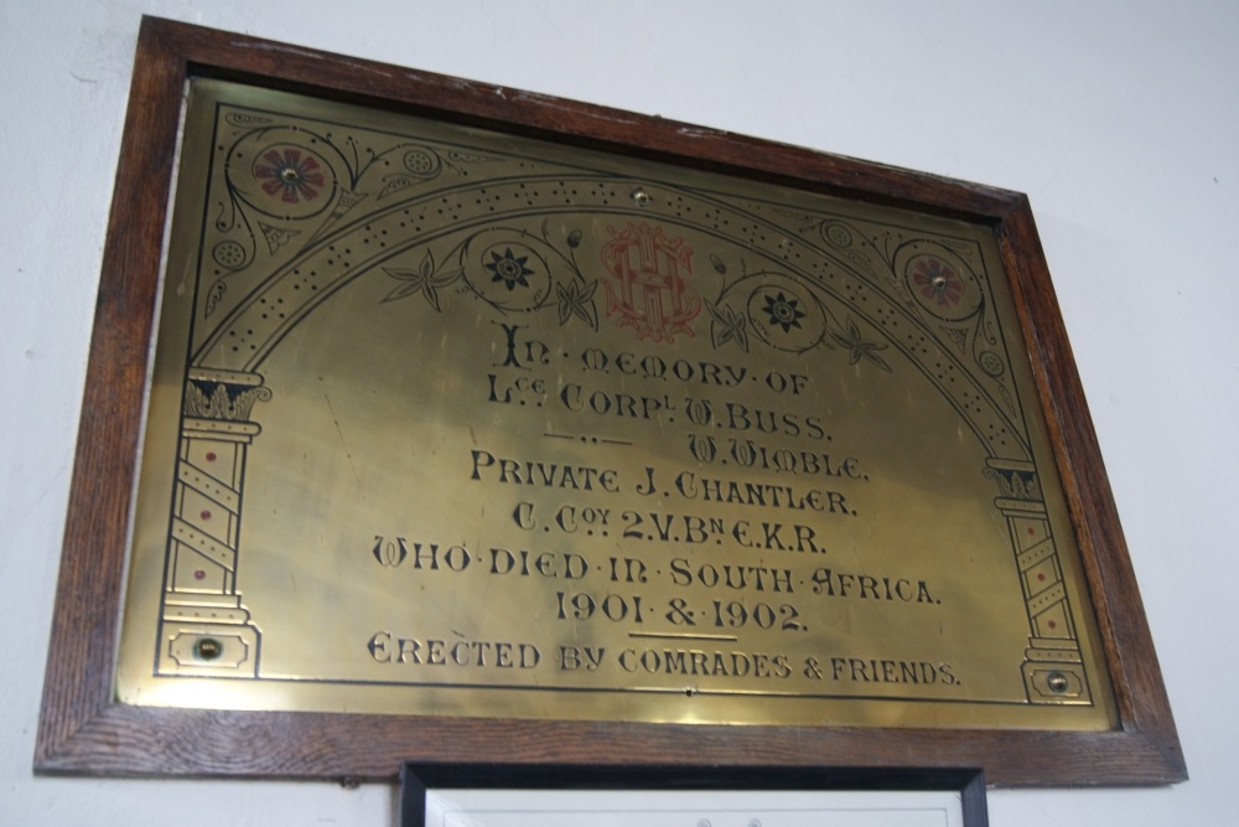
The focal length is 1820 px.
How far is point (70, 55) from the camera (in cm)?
144.1
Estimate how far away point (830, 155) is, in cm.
166.5
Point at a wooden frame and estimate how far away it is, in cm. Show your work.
Location: (504, 739)
Endpoints: (88, 409), (1129, 566)
Size in pixels = √((1129 - 88)² + (566 - 409)²) = 1053 px
True size ≈ 80.0 cm
Distance from the camera = focal length × true size / size in pixels = 1820 × 80.0 / 1053 = 138.3 cm
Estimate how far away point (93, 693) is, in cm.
121.7
